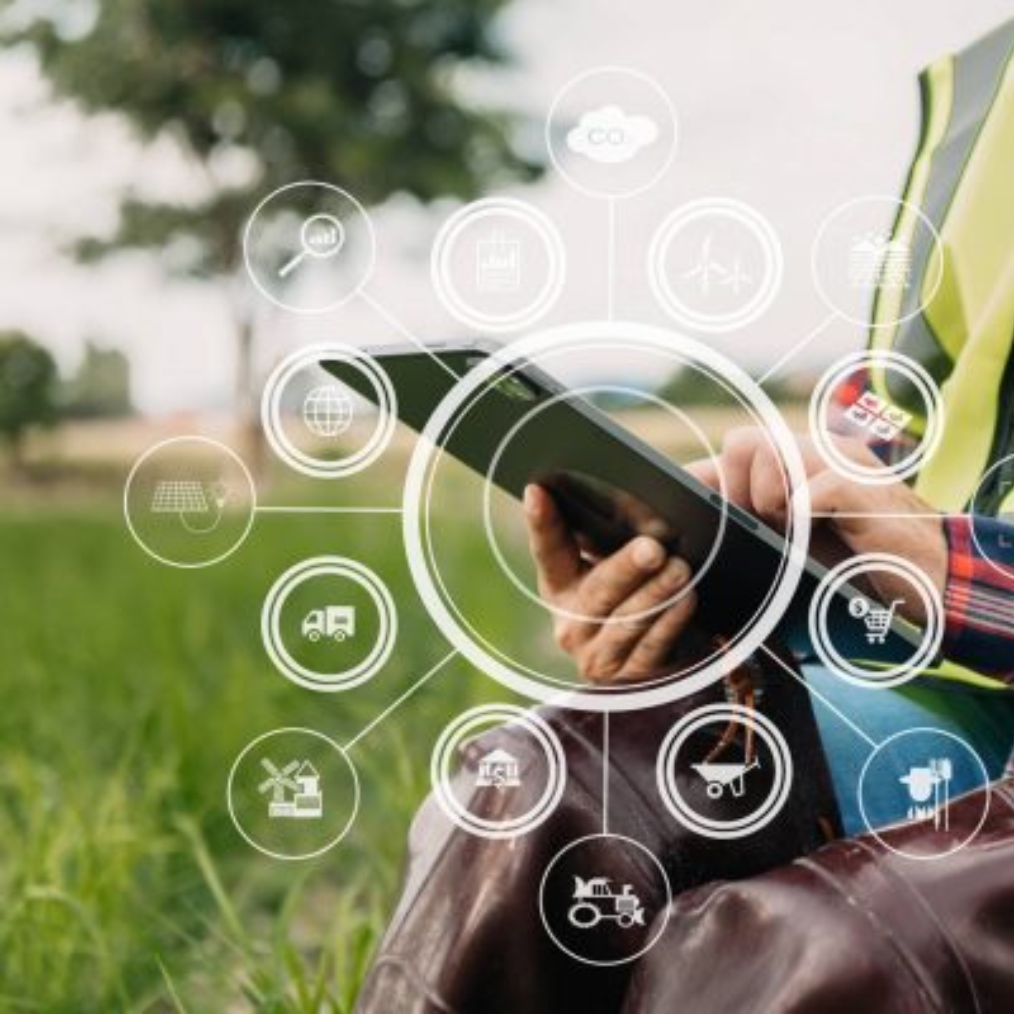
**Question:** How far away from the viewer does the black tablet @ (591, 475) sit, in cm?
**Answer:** 112.1 cm

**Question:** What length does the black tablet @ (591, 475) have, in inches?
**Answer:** 9.4 in

